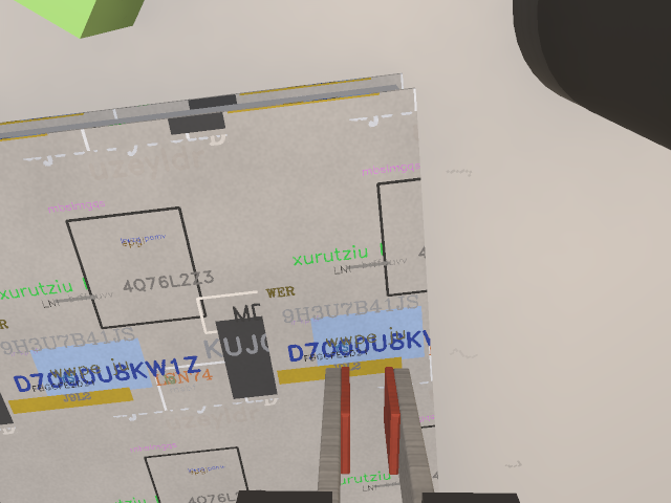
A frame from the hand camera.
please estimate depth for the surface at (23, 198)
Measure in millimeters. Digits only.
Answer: 112
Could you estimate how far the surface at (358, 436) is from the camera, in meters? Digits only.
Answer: 0.138
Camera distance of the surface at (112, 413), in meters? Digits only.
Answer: 0.134
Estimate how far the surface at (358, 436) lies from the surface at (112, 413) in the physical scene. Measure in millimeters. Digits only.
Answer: 56
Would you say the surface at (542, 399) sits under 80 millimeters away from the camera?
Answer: No
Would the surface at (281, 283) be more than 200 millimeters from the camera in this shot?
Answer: No
